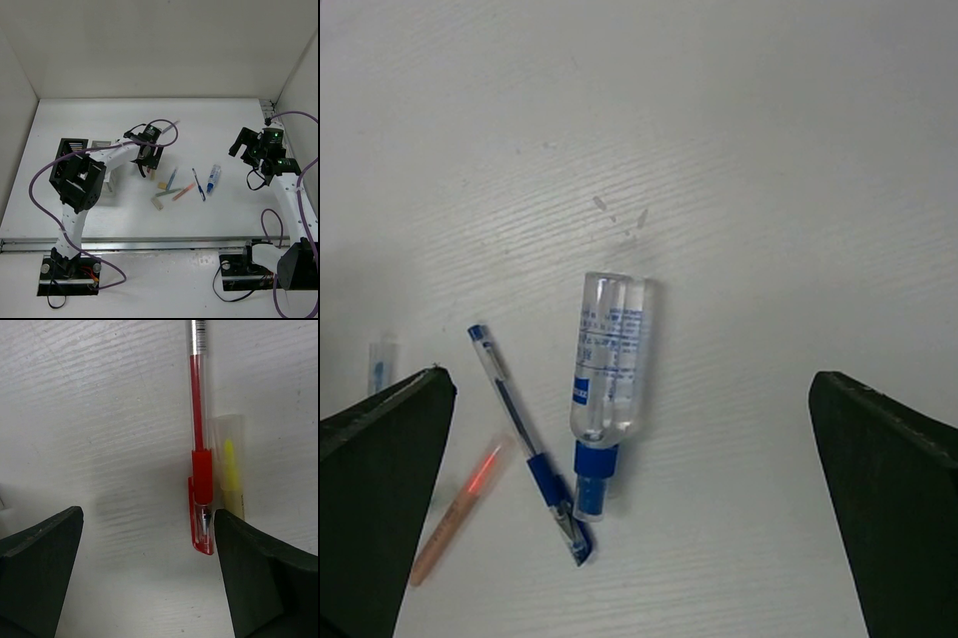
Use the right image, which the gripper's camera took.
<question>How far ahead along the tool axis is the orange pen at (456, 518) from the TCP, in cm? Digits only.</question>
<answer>5.6</answer>
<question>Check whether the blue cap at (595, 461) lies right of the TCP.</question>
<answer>No.</answer>
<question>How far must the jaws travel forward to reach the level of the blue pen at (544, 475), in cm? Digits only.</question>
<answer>6.7</answer>
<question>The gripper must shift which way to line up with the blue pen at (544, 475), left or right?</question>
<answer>left</answer>
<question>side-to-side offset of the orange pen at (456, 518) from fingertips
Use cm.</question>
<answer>10.4 left</answer>
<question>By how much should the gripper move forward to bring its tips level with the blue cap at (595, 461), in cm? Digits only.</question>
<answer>6.1</answer>
